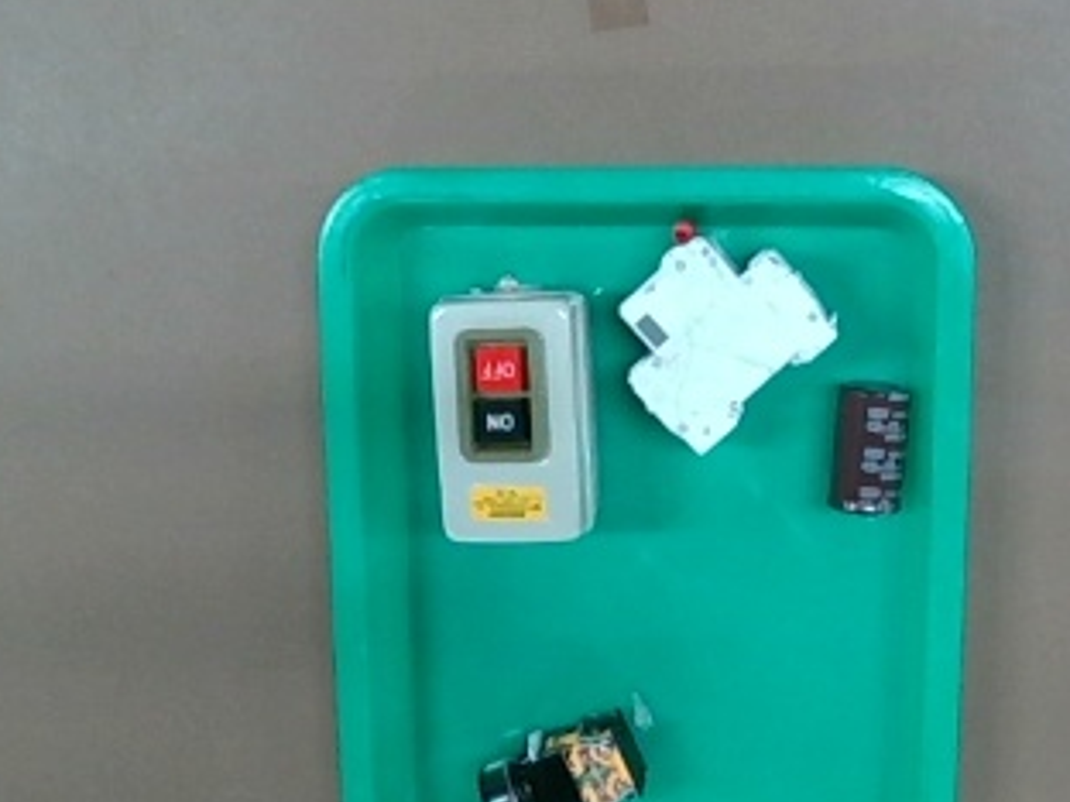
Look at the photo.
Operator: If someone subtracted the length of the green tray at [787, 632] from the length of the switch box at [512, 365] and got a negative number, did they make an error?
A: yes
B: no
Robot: B
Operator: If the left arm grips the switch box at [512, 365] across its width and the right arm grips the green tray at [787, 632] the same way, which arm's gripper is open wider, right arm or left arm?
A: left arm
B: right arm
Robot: B
